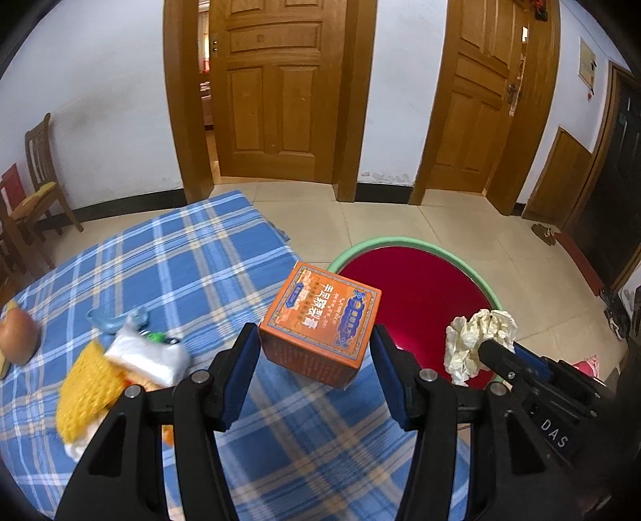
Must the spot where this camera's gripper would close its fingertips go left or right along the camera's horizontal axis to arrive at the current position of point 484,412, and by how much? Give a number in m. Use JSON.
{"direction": "right", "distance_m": 0.055}

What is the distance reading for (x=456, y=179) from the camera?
1.569 m

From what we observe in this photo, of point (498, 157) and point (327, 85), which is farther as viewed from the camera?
point (498, 157)

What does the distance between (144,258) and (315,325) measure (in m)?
0.273

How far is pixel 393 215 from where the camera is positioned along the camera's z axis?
1335mm

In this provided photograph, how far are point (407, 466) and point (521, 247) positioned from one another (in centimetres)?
176.2

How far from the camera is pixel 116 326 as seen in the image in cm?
18.2

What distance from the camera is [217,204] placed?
34.9cm

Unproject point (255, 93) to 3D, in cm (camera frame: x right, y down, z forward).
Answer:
(-36.3, -100.1, 114.8)

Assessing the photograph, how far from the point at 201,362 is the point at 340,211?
123.2cm

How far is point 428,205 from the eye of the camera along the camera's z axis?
144.9 centimetres

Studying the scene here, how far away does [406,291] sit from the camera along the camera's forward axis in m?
0.376

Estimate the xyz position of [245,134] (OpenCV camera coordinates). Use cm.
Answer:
(-45.0, -81.8, 134.2)

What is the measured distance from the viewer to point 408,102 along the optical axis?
973mm

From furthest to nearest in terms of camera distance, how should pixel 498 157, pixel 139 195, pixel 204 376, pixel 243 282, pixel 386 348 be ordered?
pixel 498 157
pixel 139 195
pixel 243 282
pixel 386 348
pixel 204 376

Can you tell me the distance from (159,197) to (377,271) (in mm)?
1437

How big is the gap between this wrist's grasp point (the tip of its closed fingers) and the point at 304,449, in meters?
0.097

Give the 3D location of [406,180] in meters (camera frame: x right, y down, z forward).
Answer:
(0.515, -0.497, 1.318)

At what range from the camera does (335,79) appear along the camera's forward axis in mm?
1038

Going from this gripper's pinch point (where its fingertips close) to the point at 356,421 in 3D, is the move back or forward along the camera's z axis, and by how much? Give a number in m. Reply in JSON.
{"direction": "forward", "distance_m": 0.027}

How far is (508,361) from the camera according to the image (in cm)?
12.1

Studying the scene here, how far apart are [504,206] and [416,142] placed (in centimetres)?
99.3

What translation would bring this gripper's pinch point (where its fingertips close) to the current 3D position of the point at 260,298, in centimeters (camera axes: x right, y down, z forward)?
(-5.5, -0.3, 10.2)

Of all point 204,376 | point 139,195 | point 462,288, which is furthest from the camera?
point 139,195

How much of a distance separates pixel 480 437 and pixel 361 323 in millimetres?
72

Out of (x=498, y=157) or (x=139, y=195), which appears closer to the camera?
(x=139, y=195)
